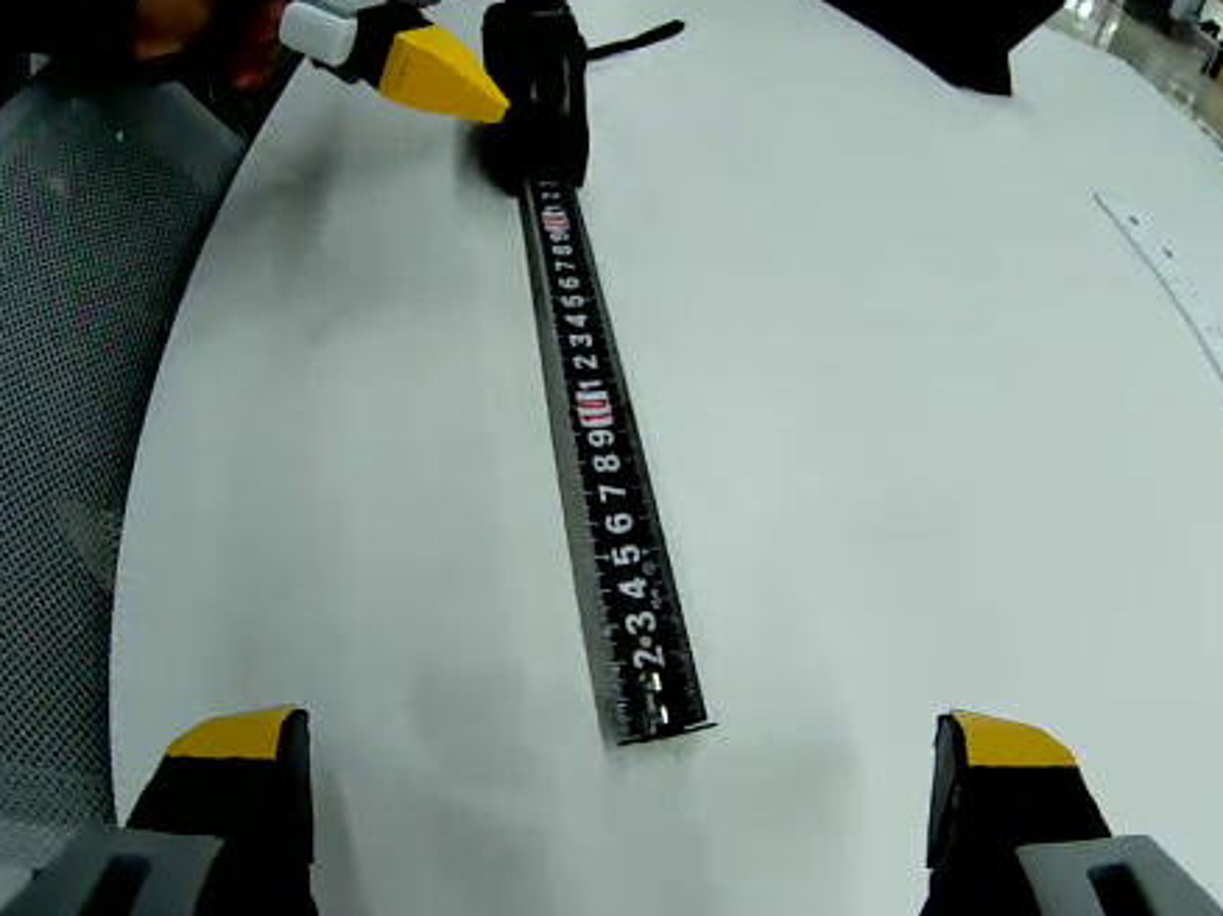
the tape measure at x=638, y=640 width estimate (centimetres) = 2.5
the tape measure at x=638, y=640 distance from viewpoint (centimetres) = 15.6
